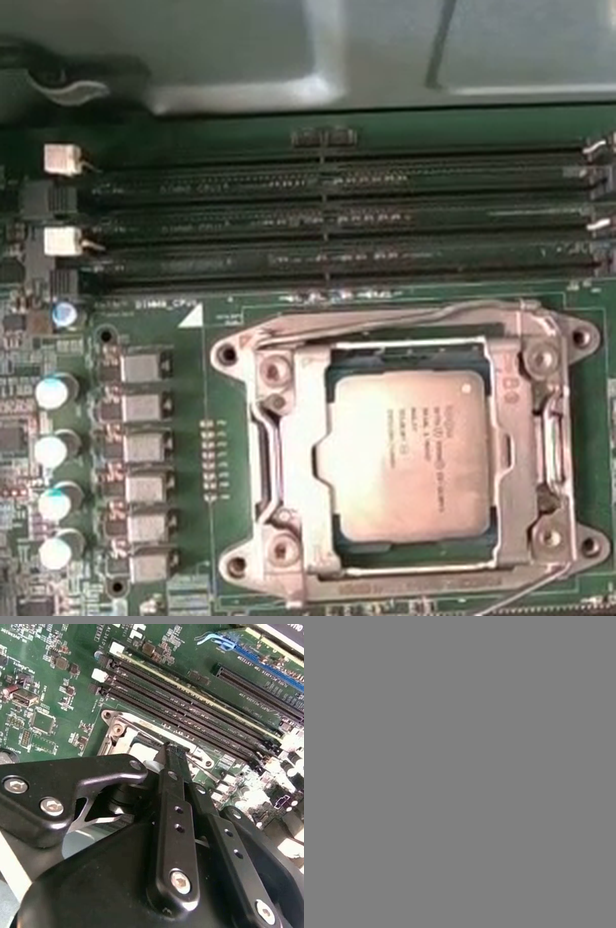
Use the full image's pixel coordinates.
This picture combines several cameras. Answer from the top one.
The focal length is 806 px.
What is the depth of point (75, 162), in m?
0.20
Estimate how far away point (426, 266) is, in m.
0.21
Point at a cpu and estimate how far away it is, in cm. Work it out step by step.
Pixel: (414, 469)
Endpoints: (314, 463), (488, 450)
Size in pixels = √((488 - 314)² + (463 - 450)²) = 174 px
Physical size ≈ 4.5 cm
Depth = focal length × physical size / size in pixels = 806 × 4.5 / 174 = 20.8 cm
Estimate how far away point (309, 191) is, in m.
0.21
